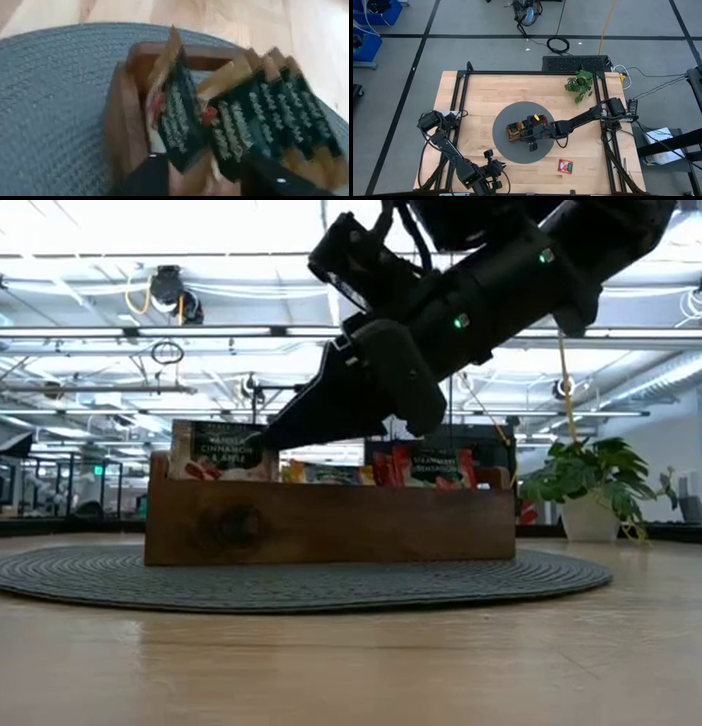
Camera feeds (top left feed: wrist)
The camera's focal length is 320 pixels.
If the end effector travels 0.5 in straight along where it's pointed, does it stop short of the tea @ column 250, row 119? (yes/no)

Yes.

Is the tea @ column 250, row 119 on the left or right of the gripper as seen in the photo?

Right.

